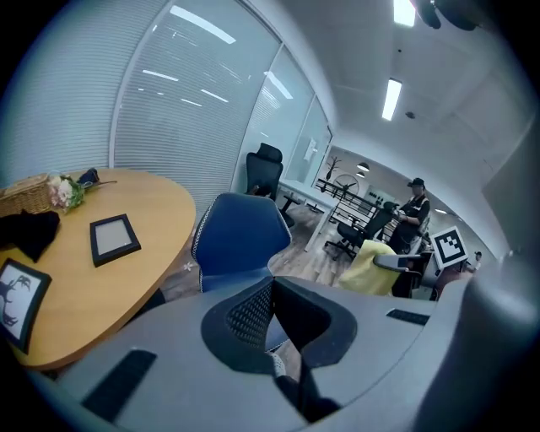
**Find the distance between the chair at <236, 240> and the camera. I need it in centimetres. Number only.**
51.1

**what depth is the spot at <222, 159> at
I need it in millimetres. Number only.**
1078

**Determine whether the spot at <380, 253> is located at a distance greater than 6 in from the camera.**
Yes.

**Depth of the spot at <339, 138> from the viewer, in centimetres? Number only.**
312.1

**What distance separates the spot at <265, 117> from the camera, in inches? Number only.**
45.8

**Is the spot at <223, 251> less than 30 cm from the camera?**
No.

